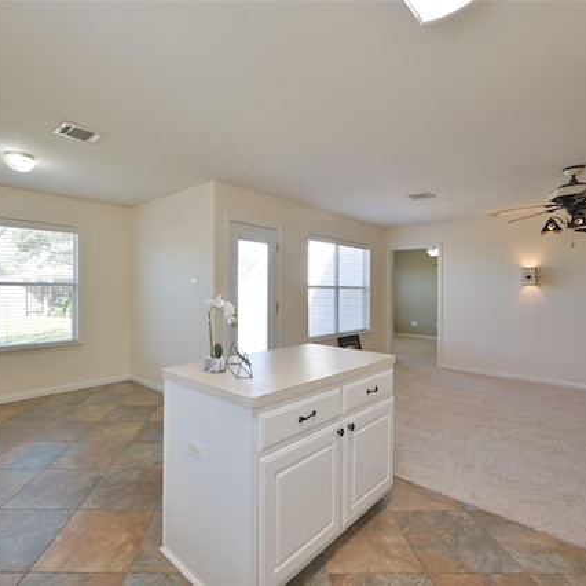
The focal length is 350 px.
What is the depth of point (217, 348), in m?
1.750
